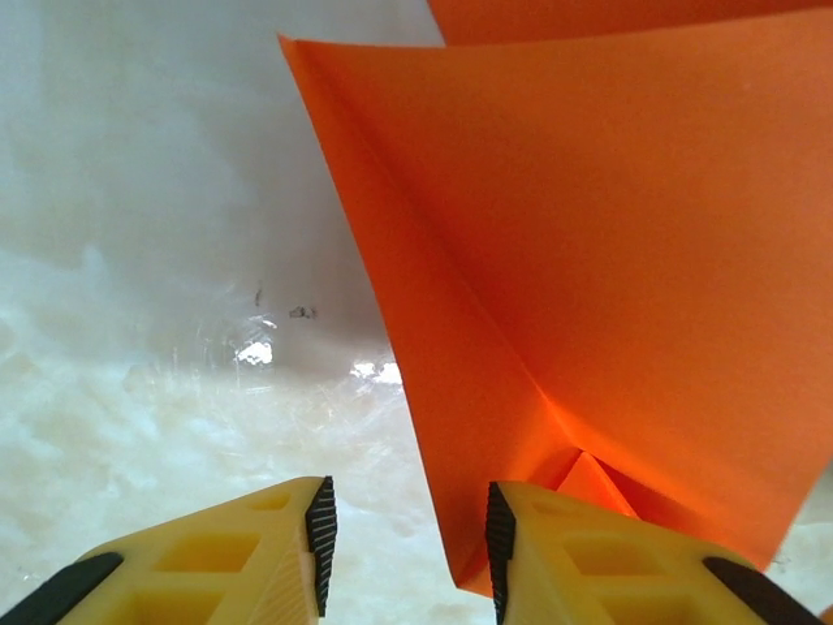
The side of the gripper that the orange paper sheet at (591, 220) is on is the right.
To bring the jaws onto the orange paper sheet at (591, 220) vertically in the wrist view, the gripper should travel 2 in up.
